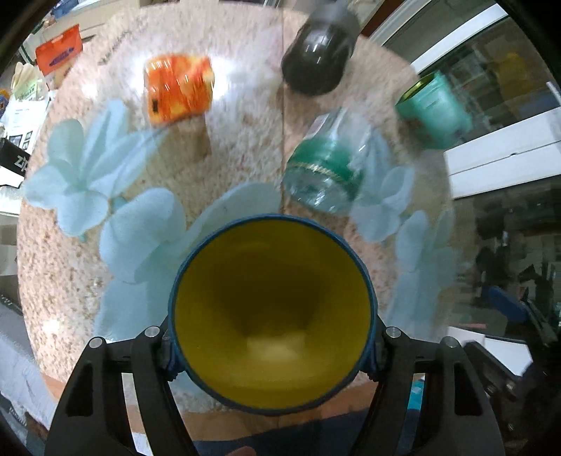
Quick one: depth of the point at (372, 78)?
A: 5.9 centimeters
B: 12.4 centimeters
C: 26.2 centimeters
C: 26.2 centimeters
If I'm looking through this camera, how far away is the point at (456, 166)?
A: 30.9 centimeters
B: 18.6 centimeters
A: 30.9 centimeters
what is distance of the point at (168, 233) to the camera
A: 36.4 centimeters
B: 8.1 centimeters
C: 3.8 centimeters
D: 17.1 centimeters
D: 17.1 centimeters
Is the point at (358, 397) set back farther from the camera than the point at (143, 296)?
A: No
B: Yes
B: Yes
Please report the distance between the lens and the point at (373, 126).
A: 107.2 centimeters
B: 24.7 centimeters
C: 51.5 centimeters
B: 24.7 centimeters
